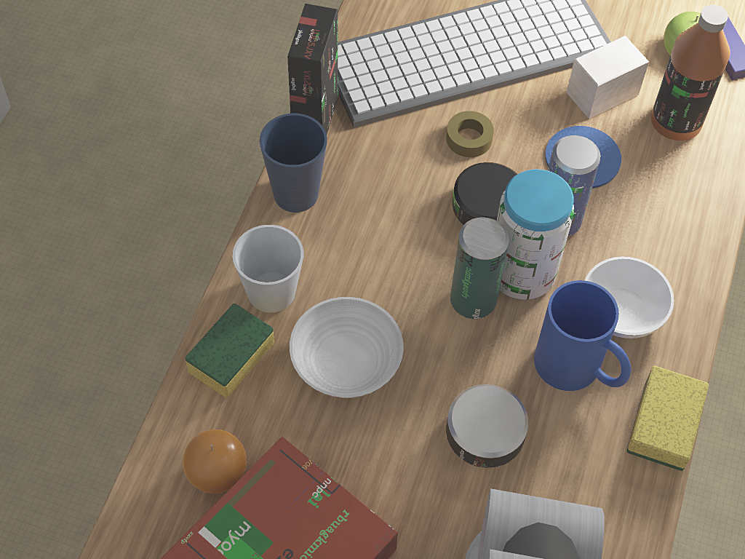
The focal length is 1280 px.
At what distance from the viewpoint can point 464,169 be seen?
1515mm

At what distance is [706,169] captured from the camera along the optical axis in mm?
1562

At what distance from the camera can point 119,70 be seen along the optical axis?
280.0 cm

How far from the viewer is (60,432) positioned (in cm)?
235.1

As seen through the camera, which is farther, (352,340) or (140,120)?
(140,120)

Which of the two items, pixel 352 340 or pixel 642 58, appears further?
pixel 642 58

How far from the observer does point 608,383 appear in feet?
4.499

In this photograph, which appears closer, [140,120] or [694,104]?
[694,104]

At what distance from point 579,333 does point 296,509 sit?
38.3 cm

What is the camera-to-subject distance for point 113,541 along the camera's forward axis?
1.302 metres

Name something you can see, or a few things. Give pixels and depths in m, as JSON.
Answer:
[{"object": "bottle", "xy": [692, 76], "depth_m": 1.485}, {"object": "box", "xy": [314, 65], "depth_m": 1.436}]

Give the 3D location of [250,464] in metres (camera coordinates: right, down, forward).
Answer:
(-0.128, 0.195, 1.349)

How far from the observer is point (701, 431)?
238.0cm

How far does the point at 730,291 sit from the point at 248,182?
3.281 feet

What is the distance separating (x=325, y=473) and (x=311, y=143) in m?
0.404

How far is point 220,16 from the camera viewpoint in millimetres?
2889

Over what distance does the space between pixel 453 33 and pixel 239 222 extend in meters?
0.386

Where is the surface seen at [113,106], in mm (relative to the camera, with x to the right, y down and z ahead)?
(-557, -371, 2748)
